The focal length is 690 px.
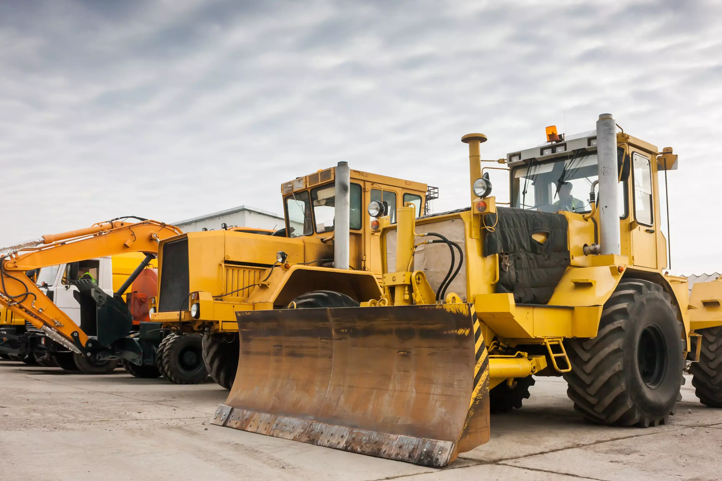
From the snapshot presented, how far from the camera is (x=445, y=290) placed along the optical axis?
668 centimetres

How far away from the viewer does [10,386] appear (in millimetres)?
11612

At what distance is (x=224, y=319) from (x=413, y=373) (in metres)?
4.46

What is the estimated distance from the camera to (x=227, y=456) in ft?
17.3

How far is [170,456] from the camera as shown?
5.25 metres

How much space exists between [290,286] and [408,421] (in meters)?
4.11

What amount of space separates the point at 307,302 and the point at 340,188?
206 cm

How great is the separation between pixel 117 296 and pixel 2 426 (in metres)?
7.92

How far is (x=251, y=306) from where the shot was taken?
9.45 m

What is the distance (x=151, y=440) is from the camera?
598 centimetres

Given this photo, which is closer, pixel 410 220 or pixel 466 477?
pixel 466 477

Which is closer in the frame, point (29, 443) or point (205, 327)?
point (29, 443)

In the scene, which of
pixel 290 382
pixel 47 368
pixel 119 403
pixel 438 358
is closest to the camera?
pixel 438 358

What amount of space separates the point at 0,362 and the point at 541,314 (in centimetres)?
1970

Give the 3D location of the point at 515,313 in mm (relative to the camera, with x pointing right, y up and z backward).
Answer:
(1327, -629, -5934)

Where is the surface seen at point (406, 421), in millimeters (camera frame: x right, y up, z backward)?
(352, -1398, -5348)

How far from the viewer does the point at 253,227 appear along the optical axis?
15.4 metres

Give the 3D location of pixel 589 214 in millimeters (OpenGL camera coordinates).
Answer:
(2480, 280, -7509)

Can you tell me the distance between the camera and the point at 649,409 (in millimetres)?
6563

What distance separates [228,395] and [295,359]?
7.71ft

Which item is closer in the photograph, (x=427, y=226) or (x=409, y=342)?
(x=409, y=342)

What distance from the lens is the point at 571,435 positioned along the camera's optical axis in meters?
6.29

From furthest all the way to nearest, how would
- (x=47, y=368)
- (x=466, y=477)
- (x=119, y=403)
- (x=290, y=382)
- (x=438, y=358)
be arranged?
1. (x=47, y=368)
2. (x=119, y=403)
3. (x=290, y=382)
4. (x=438, y=358)
5. (x=466, y=477)
